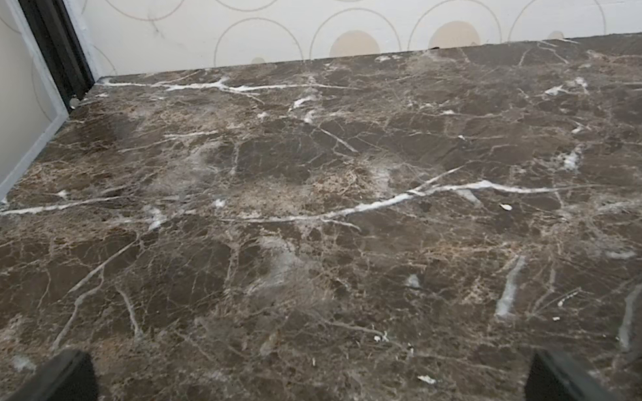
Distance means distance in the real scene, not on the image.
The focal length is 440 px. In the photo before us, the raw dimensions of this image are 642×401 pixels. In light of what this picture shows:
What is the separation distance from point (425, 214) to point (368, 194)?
4.0 centimetres

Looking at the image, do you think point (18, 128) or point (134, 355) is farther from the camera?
point (18, 128)

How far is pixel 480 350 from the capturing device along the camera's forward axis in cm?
22.4

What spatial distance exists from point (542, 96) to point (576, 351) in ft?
0.717

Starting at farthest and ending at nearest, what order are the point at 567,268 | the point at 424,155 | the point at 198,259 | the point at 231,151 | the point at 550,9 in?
the point at 550,9 > the point at 231,151 > the point at 424,155 > the point at 198,259 > the point at 567,268

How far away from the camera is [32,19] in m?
0.421

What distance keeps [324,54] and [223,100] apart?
14.5cm

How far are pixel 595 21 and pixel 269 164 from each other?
1.318 ft

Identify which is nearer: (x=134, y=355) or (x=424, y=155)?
(x=134, y=355)

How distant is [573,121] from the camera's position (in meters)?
0.341

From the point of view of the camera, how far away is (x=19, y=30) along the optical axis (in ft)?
1.379

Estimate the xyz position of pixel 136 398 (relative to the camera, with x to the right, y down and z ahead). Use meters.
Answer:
(-0.087, 0.085, 0.220)

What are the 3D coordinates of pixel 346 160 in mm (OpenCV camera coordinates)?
(18, -30, 329)

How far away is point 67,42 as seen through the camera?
0.449 meters

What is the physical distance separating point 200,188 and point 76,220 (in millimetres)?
86

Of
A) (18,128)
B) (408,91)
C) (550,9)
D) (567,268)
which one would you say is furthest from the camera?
(550,9)

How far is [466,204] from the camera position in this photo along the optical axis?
289mm

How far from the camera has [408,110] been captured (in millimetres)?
368

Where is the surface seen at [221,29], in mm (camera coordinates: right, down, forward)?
(-113, -182, 468)

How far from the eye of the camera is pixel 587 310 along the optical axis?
23.3 cm

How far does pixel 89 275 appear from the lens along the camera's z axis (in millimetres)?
273
